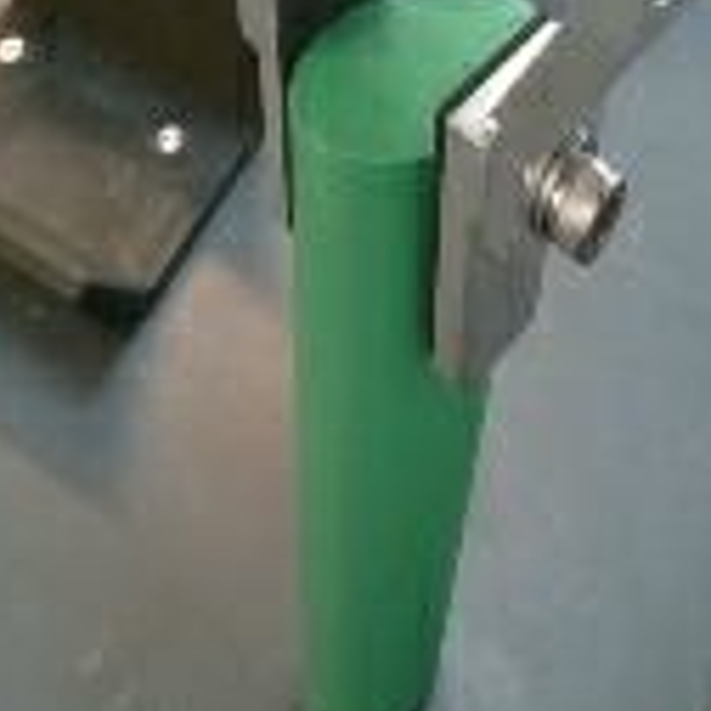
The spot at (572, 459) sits 28.3 cm from the camera.
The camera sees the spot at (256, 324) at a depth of 30.4 cm.
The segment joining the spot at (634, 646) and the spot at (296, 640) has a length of 9.9 cm.
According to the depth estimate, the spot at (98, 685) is 24.4 cm from the camera.
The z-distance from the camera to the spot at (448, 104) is 12.4 cm.
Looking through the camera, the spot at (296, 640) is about 25.2 cm away.
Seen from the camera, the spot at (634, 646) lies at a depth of 25.5 cm.
